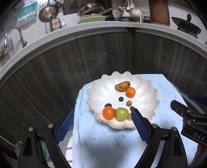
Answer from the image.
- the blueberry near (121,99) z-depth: 13 in
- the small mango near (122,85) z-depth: 14 in
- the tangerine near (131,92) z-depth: 13 in
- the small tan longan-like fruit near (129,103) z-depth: 12 in
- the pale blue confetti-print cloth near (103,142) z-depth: 9 in
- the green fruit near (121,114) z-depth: 10 in
